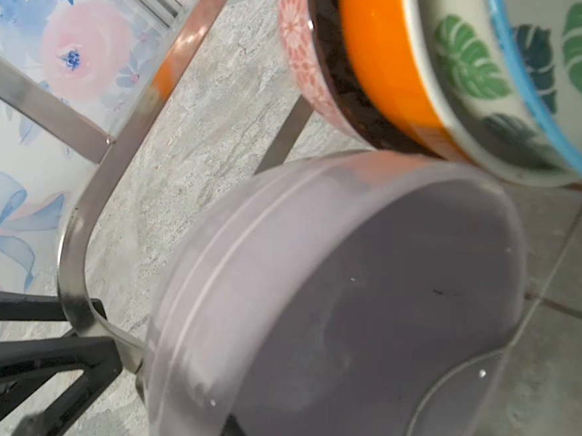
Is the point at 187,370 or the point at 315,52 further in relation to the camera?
the point at 315,52

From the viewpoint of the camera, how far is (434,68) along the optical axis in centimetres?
12.8

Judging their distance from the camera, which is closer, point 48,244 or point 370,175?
point 370,175

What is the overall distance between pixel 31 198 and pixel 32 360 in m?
0.50

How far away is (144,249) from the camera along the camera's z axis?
39.3 cm

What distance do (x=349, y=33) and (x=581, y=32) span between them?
0.273 feet

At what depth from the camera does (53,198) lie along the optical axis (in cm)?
58.2

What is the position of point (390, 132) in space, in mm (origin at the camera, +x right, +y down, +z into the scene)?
(29, -27, 165)

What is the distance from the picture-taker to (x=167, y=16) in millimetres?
626

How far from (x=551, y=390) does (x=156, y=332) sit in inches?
6.14

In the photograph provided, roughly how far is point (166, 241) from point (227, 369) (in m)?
0.31

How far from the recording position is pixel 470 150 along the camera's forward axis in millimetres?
143

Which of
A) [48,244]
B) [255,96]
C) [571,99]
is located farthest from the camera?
[48,244]

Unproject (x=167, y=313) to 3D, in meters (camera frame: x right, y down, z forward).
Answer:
(-0.029, 0.022, 0.106)

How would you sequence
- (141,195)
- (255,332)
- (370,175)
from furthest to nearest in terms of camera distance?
(141,195), (370,175), (255,332)

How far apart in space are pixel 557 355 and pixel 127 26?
603 millimetres

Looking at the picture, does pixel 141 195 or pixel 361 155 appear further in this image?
pixel 141 195

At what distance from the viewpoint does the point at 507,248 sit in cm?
15.0

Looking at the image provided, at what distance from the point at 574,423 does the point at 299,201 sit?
146 mm

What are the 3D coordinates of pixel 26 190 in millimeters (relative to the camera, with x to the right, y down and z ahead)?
(-366, -33, 550)

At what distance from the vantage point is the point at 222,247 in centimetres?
10.1

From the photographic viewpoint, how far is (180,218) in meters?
0.38

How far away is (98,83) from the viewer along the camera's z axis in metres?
0.60
